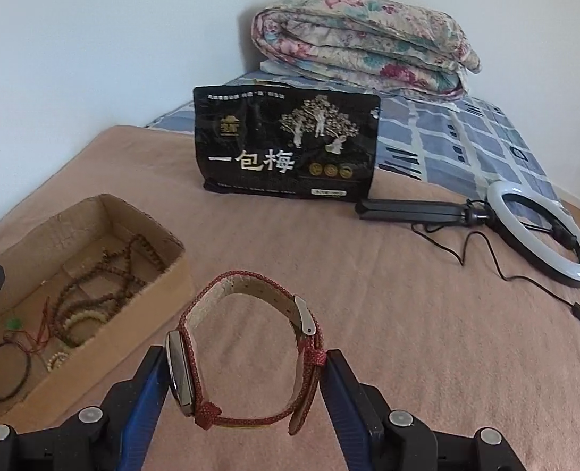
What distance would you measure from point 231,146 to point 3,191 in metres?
0.40

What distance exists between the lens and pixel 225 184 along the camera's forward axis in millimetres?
445

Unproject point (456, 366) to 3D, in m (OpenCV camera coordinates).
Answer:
(0.164, 0.118, 0.266)

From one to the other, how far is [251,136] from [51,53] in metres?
0.40

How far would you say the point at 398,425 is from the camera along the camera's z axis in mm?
72

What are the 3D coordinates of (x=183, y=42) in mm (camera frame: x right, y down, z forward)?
(-256, -519, 723)

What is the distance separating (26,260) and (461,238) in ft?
1.79

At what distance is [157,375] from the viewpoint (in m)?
0.09

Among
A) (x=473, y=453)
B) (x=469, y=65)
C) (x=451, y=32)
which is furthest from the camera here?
(x=469, y=65)

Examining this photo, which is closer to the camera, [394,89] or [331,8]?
[331,8]

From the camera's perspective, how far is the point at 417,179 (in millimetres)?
509

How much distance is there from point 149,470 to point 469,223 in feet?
1.57

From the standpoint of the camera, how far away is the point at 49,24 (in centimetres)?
36.0

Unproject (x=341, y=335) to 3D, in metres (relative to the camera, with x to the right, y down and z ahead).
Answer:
(0.049, 0.090, 0.288)

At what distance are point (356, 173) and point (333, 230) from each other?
83mm

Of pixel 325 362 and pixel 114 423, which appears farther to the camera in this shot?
pixel 325 362

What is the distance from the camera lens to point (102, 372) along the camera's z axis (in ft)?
0.73

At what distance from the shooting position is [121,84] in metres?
0.58

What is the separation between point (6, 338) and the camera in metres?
0.23

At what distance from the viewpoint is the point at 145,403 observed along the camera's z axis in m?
0.08

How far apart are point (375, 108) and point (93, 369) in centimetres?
40.6

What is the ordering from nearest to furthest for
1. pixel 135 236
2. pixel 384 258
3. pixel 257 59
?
pixel 135 236
pixel 384 258
pixel 257 59

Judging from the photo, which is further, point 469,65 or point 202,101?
point 469,65
